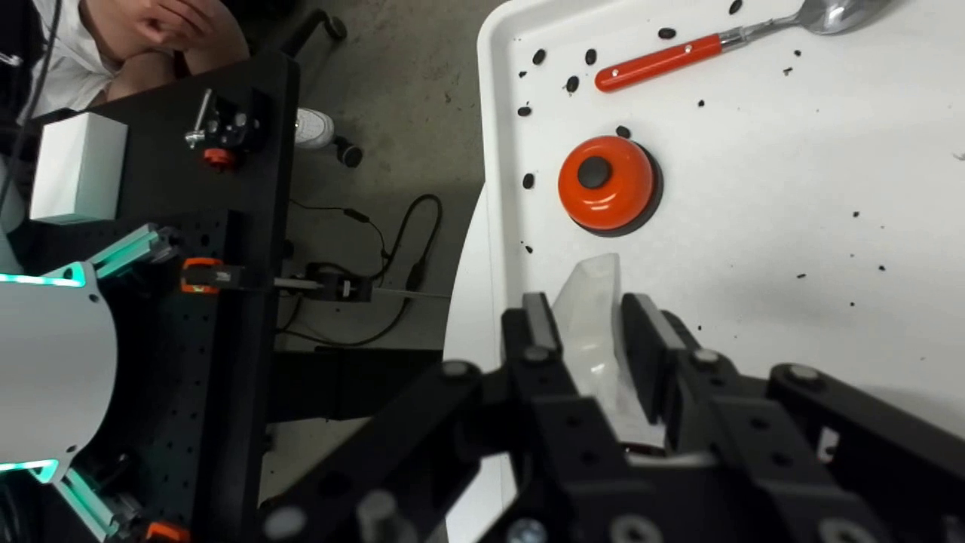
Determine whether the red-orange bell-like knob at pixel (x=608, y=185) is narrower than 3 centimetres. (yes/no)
No.
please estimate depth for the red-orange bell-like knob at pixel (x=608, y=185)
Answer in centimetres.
Around 36.8 centimetres.
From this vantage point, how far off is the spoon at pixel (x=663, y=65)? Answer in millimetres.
Looks like 387 millimetres.
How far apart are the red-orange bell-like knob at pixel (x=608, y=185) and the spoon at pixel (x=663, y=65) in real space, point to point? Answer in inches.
About 3.9 inches apart.
